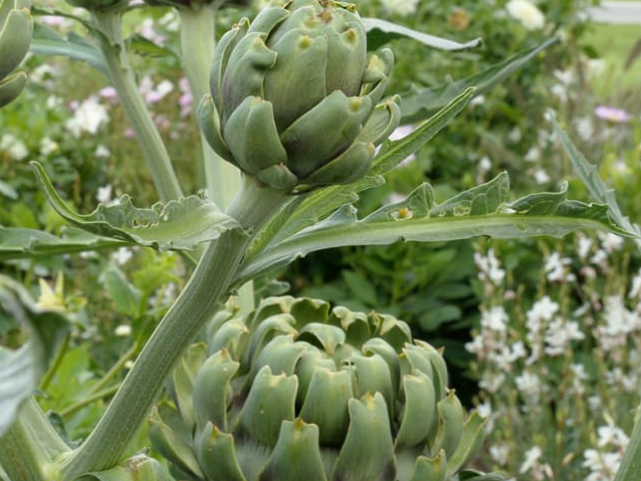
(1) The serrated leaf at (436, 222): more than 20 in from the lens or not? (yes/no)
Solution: yes
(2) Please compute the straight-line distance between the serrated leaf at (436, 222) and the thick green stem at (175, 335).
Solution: around 4 in
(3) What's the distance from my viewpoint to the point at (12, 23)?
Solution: around 23 in
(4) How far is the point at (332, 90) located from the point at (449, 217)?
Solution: around 3 in
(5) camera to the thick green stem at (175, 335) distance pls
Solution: around 23 in
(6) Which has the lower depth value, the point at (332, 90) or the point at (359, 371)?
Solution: the point at (332, 90)
